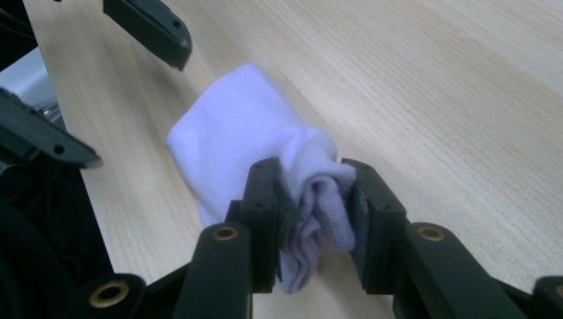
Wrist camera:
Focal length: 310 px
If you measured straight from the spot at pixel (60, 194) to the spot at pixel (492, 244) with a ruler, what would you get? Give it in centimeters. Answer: 33.7
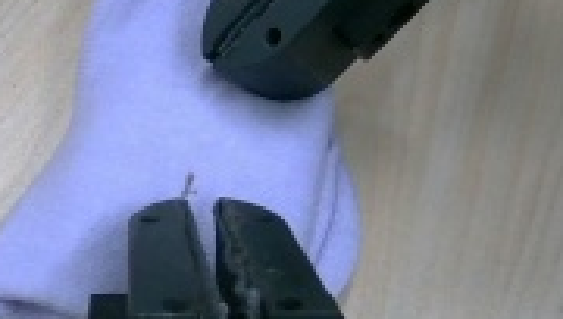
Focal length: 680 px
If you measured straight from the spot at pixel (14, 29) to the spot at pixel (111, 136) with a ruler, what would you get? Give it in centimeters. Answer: 6.6
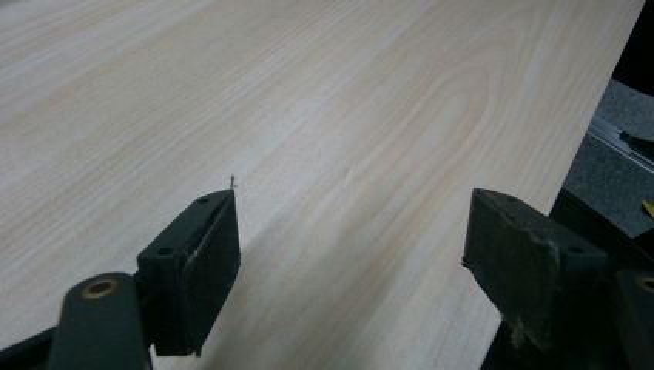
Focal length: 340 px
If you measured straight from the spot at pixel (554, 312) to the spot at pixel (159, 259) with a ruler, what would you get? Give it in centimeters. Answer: 7.5
